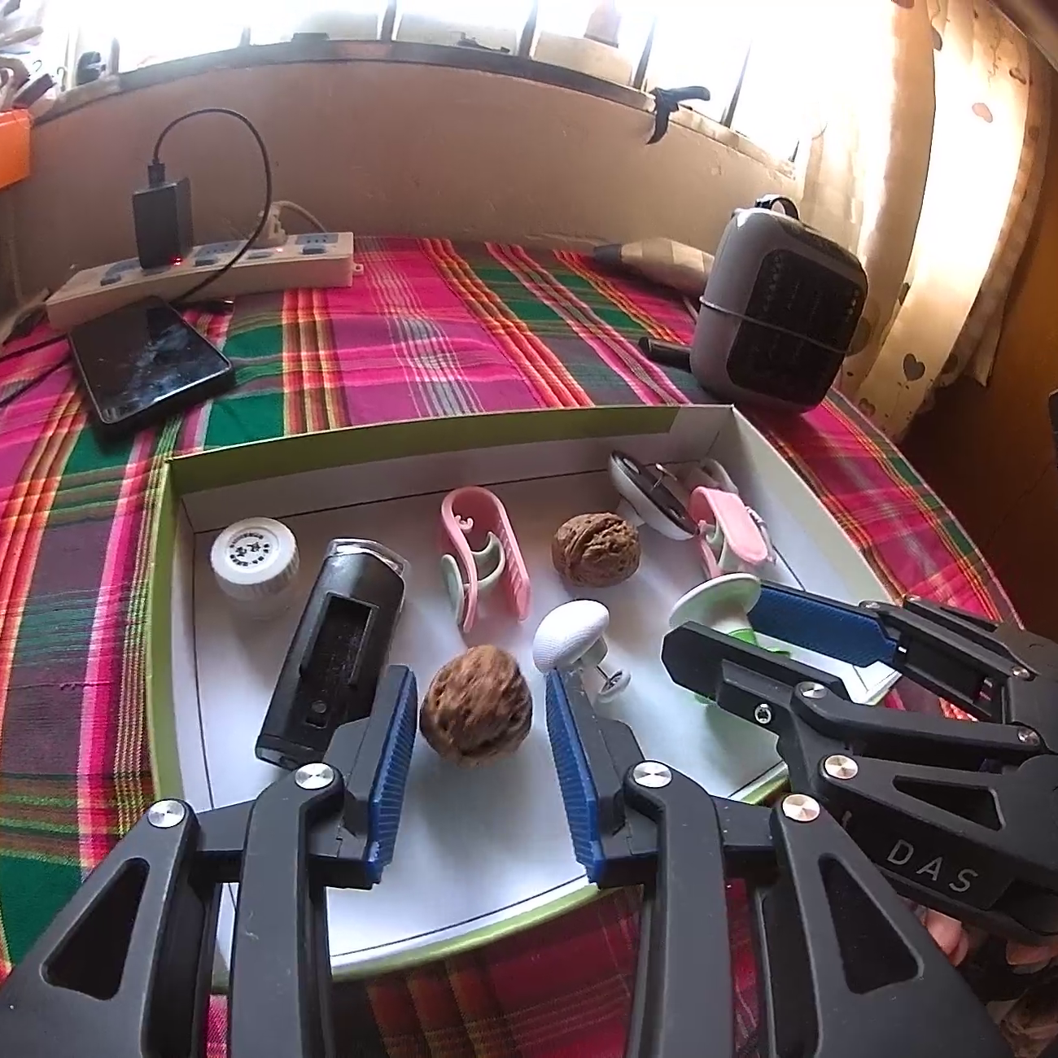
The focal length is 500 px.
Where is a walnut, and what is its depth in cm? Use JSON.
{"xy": [477, 704], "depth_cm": 10.7}
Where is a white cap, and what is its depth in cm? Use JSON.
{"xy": [254, 558], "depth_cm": 13.5}
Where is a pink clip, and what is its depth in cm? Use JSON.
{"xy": [485, 558], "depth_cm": 15.7}
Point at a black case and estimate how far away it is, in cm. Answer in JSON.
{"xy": [337, 644], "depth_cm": 12.0}
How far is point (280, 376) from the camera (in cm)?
22.8
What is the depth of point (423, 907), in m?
0.10
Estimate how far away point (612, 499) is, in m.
0.21
